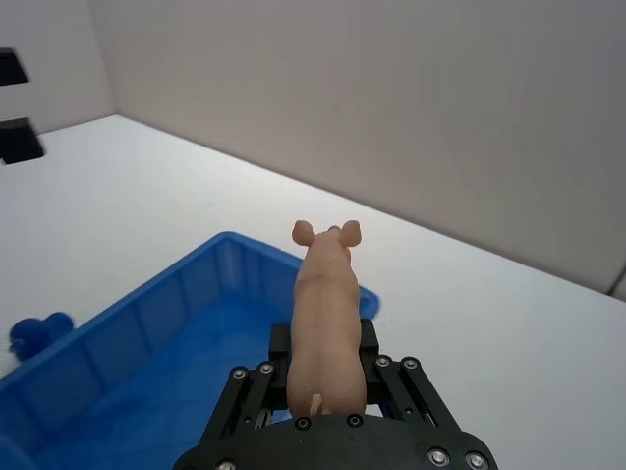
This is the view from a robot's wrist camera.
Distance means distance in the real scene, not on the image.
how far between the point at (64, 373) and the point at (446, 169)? 450 mm
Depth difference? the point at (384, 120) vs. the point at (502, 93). 93 mm
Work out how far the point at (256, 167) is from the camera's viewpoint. 669 mm
